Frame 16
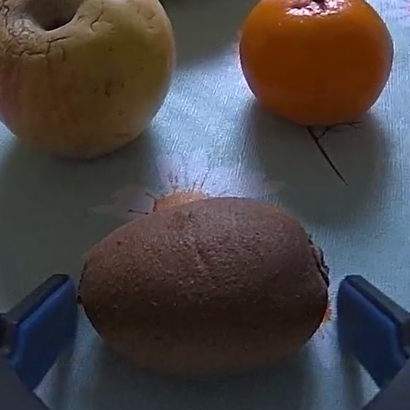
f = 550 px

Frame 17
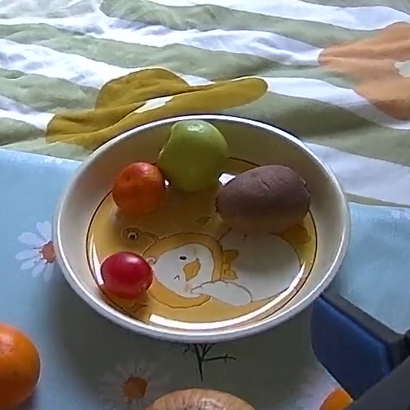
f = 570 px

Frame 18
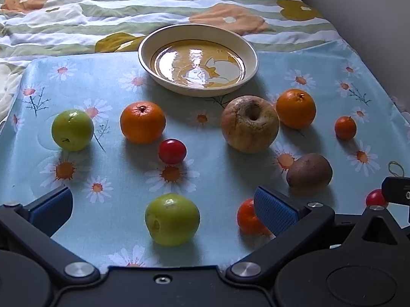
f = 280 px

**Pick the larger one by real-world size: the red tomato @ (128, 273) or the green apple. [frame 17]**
The green apple.

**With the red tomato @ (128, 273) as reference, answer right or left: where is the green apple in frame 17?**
Right.

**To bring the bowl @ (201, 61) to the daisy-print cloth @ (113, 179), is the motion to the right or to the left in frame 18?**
Left.

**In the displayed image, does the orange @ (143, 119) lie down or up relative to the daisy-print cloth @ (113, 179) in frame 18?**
Up.

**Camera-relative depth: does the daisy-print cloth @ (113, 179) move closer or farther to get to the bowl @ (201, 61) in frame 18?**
Farther.

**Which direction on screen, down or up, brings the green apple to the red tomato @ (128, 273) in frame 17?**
Down.

